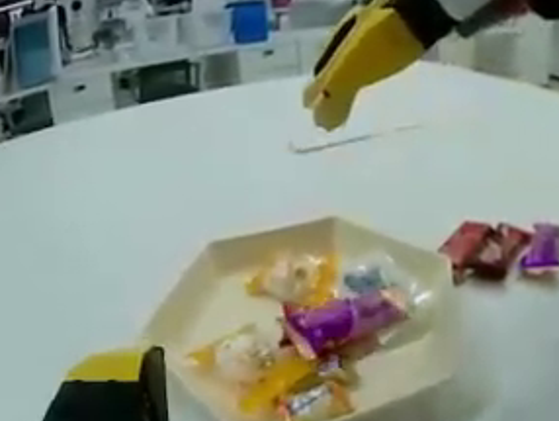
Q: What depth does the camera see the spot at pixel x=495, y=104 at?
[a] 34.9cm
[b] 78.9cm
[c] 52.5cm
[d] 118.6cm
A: b
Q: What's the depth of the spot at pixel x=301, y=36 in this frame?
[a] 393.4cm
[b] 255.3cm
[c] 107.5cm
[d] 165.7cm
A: b
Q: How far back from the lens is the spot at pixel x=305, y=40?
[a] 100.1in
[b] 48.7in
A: a
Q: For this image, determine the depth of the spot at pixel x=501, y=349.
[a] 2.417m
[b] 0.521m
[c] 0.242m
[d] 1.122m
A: c
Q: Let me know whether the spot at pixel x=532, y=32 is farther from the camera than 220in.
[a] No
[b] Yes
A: a
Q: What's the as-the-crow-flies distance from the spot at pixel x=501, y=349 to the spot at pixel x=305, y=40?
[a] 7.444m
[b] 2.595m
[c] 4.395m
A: b
